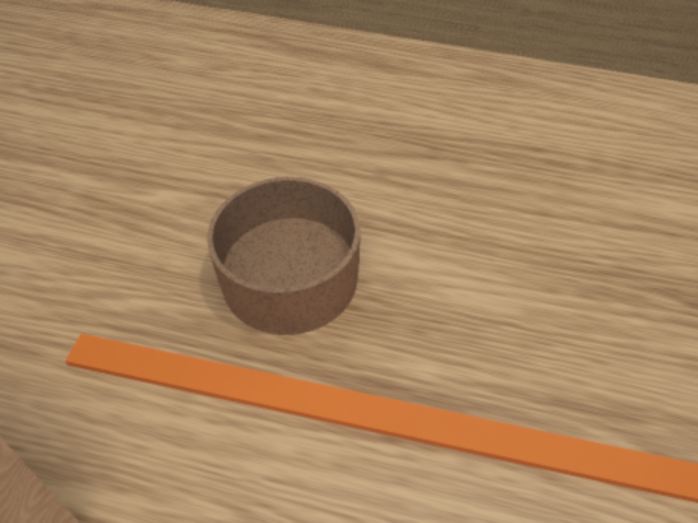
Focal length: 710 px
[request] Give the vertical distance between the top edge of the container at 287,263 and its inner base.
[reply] roughly 2 centimeters
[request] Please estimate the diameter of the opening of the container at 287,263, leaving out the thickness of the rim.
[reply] roughly 5 centimeters
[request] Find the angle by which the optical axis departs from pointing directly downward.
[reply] roughly 38 degrees
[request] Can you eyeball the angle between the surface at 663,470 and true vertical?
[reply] roughly 90 degrees
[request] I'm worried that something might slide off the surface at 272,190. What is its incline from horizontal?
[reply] roughly 88 degrees
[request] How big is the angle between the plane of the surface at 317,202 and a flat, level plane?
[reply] roughly 89 degrees
